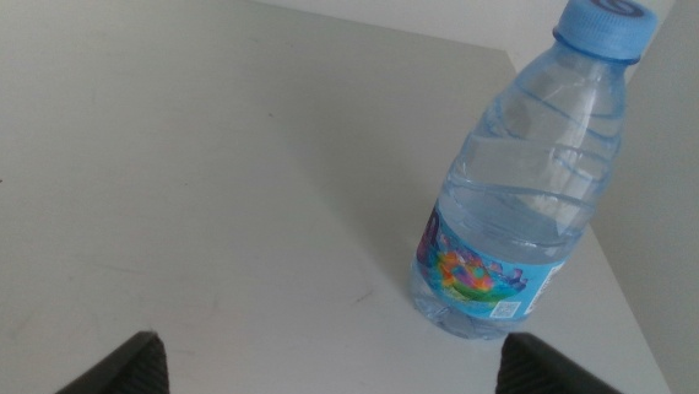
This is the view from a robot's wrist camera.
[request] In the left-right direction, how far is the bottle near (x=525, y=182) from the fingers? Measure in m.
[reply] Around 0.082 metres right.
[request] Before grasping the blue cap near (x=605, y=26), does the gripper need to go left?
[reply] no
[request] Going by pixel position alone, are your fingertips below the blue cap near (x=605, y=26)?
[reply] Yes.
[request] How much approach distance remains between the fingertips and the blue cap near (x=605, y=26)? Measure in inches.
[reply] 4.1 inches or so.
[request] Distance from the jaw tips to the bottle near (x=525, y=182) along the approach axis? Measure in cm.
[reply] 11.8 centimetres more.
